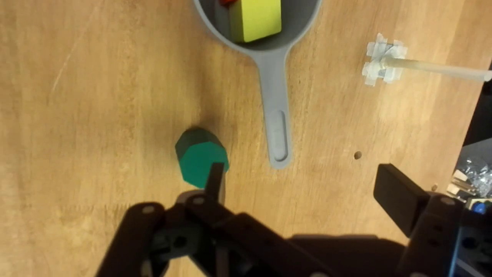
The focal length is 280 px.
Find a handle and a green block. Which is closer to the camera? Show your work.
Handle: pixel (270, 60), depth ≈ 18.5 cm
Green block: pixel (200, 150), depth ≈ 21.0 cm
Depths: 18.5 < 21.0
Closer: handle
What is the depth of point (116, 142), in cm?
22.8
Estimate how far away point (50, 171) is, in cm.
22.0
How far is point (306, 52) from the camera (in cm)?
25.4
